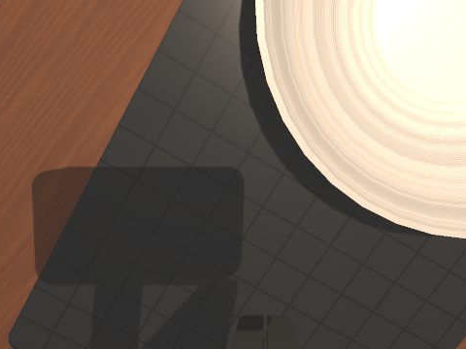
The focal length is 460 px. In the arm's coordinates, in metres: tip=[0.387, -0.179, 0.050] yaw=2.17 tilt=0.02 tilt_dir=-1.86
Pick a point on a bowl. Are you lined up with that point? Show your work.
Bowl: at (434, 107)
Going straight down, the gripper lands at: (269, 192)
Gap right in the picture ≈ 0.081 m
Gap up in the picture ≈ 0.046 m
Picture right, in the arm's axes = (cos(yaw), sin(yaw)) = (cos(2.17), sin(2.17)) = (-0.564, 0.826)
Picture up, in the arm's axes = (-sin(yaw), cos(yaw)) = (-0.826, -0.564)
Move = gap right * picture right + gap up * picture up = 0.081 * (-0.564, 0.826) + 0.046 * (-0.826, -0.564) = (-0.084, 0.041) m
Target = tip + move = (0.387, -0.179) + (-0.084, 0.041) = (0.303, -0.138) m
Distance to move = sqrt((-0.084)^2 + 0.041^2) = 0.093 m
Lined up (within 0.02 m)? 0.093 >= 0.02, so no
